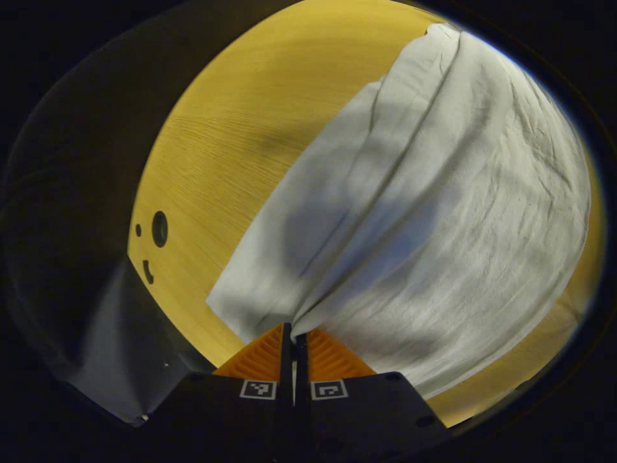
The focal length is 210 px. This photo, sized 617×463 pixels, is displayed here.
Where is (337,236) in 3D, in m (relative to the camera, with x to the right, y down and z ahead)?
(0.018, 0.004, 0.131)

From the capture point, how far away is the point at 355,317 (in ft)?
0.420

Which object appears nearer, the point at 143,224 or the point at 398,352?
the point at 398,352

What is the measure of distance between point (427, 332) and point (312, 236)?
0.115 m

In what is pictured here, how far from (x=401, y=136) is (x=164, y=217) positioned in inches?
11.52

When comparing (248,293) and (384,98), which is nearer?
(384,98)

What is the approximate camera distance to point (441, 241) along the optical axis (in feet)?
0.354

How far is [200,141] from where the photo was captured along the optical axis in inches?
8.10

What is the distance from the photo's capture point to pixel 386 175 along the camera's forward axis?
0.118m

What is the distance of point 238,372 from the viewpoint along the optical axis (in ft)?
0.226

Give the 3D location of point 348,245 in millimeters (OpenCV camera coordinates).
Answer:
(25, 10, 125)

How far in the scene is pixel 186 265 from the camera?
21.5 cm

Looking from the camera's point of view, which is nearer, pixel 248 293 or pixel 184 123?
pixel 248 293

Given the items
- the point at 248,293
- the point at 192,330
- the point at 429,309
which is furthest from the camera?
the point at 192,330

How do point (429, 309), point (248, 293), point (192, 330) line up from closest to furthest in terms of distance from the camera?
point (429, 309) → point (248, 293) → point (192, 330)

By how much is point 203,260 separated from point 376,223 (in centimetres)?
18.0

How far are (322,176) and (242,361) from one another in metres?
0.135

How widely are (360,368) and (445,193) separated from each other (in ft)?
0.390

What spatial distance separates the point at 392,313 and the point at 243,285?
0.121 meters

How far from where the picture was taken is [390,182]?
11.6cm

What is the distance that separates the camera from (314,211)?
13.7 centimetres

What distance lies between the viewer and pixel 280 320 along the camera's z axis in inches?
5.76

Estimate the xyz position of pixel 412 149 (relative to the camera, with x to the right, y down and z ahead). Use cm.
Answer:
(6.6, -5.8, 10.8)
